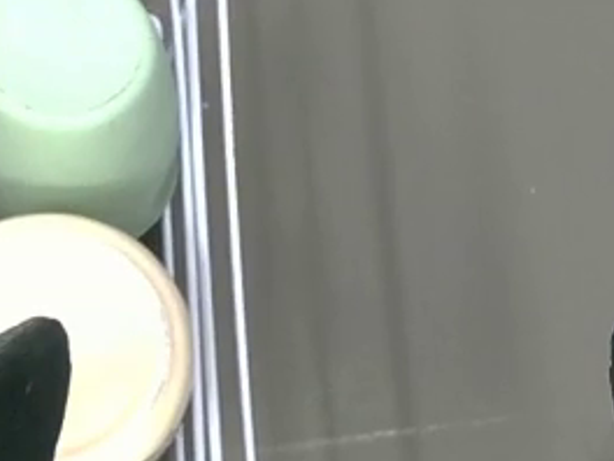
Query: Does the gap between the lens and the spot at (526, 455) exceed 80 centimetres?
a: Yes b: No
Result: b
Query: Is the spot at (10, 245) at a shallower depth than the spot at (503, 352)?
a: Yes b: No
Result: a
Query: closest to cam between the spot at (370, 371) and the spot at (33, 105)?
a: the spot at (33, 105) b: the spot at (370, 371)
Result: a
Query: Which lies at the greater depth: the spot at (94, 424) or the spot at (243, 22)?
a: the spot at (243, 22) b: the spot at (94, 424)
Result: a
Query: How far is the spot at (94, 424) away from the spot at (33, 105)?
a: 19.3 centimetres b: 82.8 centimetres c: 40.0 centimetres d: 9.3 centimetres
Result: d
